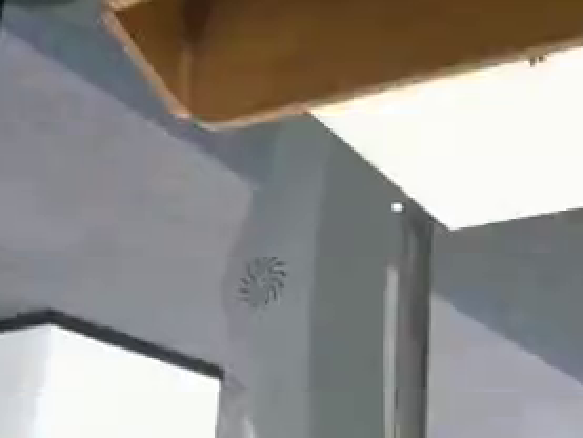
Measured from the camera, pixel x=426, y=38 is 7.4 inches away.
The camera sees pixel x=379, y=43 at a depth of 7.7 inches.
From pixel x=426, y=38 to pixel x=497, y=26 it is 0.6 inches.
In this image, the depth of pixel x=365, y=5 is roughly 7.9 inches.
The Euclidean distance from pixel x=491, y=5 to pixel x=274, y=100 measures 2.0 inches.
